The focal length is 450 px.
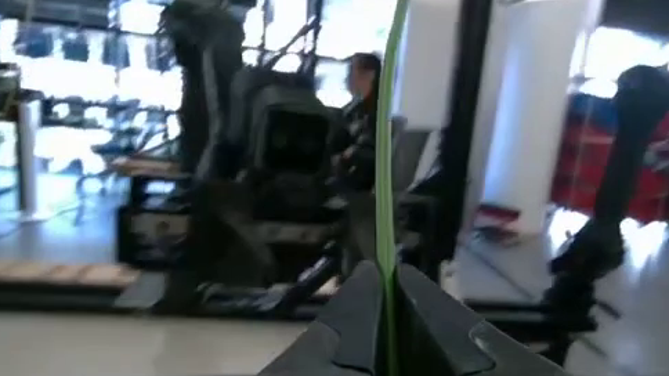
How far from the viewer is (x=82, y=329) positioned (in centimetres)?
57.1

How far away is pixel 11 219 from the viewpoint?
3593 millimetres

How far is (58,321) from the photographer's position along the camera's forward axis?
1.918ft

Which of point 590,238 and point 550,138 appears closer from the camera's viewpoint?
point 590,238

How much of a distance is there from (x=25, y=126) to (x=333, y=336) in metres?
4.267

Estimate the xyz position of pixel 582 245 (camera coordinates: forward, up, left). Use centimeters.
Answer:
(69.4, -9.1, -39.5)

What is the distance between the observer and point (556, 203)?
4.456m

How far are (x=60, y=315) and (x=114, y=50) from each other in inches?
156.88

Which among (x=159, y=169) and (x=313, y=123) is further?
(x=159, y=169)

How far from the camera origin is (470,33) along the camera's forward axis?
57.5 centimetres

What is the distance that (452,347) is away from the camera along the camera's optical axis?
0.064 m

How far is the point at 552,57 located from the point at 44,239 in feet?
14.952

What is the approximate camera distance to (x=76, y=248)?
311.2cm

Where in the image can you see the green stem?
[386,303]

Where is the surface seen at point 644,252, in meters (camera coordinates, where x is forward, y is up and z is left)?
(4.435, -0.657, -3.178)

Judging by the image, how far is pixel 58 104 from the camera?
13.056 ft

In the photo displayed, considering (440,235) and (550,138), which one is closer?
(440,235)

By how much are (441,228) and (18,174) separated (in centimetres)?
396.1
